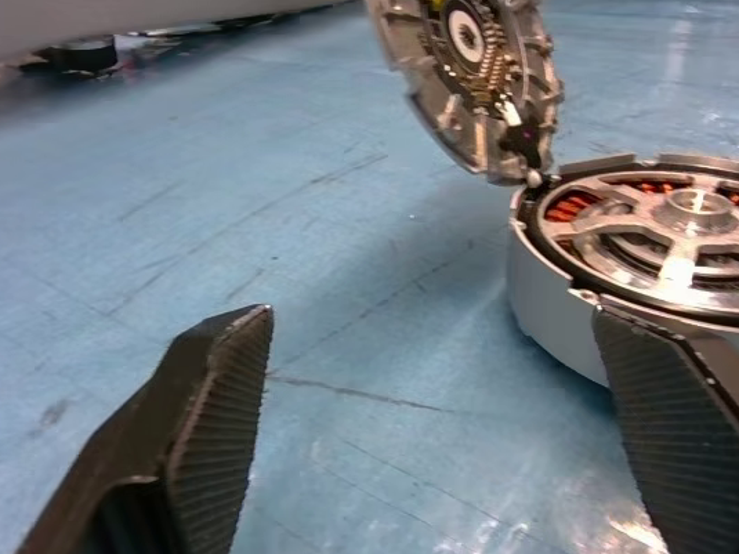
Where along the depth axis is the spoked rotor at (685, 230), counting from the camera? Answer in a sentence. Seen from the camera, the spoked rotor at (685, 230) lies at a depth of 14 centimetres.
Where along the depth axis is the spot at (55, 297), counting from the camera? Answer in a sentence. Seen from the camera, the spot at (55, 297) lies at a depth of 20 centimetres.
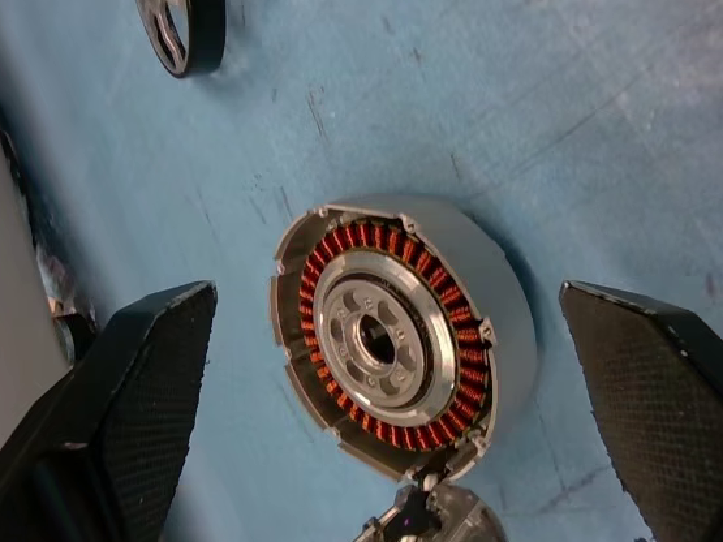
Where along the depth axis is the lid at (431, 534), counting from the camera? Answer in a sentence. Seen from the camera, the lid at (431, 534) lies at a depth of 15 centimetres.
Where along the depth axis is the spot at (592, 366), counting from the camera? Answer in a sentence. Seen from the camera, the spot at (592, 366) lies at a depth of 10 centimetres.
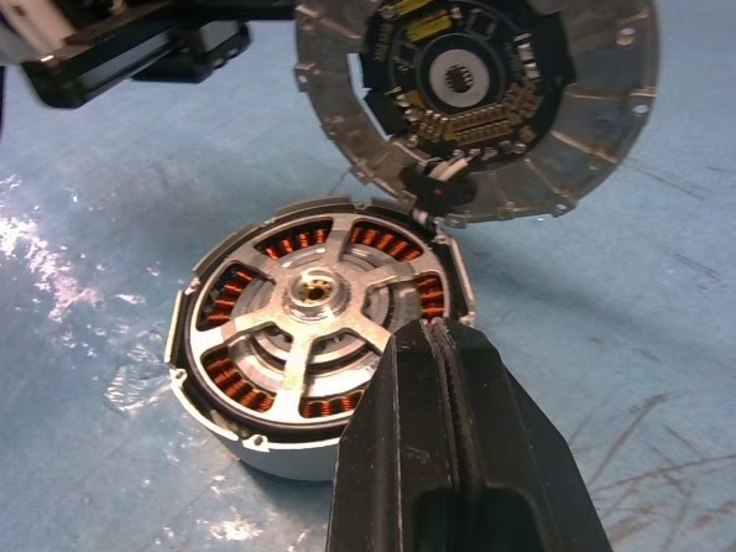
Where along the depth axis is the spot at (384, 291), counting from the camera? Answer in a sentence. Seen from the camera, the spot at (384, 291) lies at a depth of 15 centimetres.
Where along the depth axis is the spot at (250, 123), counting from the camera? Answer in a sentence. Seen from the camera, the spot at (250, 123) lies at a depth of 30 centimetres.
